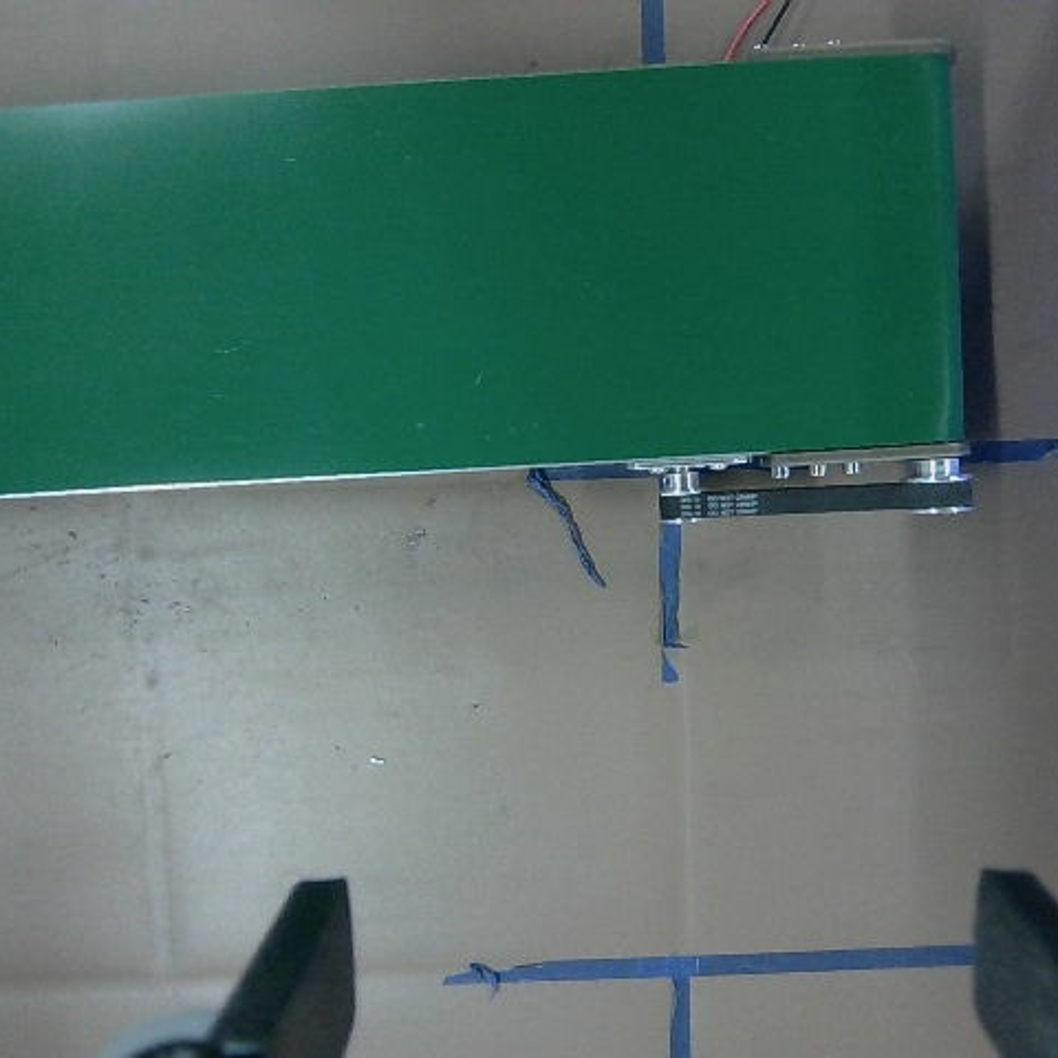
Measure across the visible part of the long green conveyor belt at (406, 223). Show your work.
Real span ≈ 14.7 cm
Endpoints: (399, 87), (420, 470)
Apparent span = √((420 − 399)² + (470 − 87)²) = 384 px
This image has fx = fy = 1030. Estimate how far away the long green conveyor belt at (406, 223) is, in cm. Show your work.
Depth = focal length × real span / apparent span = 1030 × 14.7 / 384 = 39.4 cm
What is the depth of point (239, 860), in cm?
48.7
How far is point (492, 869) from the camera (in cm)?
48.7
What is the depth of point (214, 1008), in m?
0.49
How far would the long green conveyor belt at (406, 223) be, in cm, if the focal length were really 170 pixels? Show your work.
Depth = focal length × real span / apparent span = 170 × 14.7 / 384 = 6.5 cm
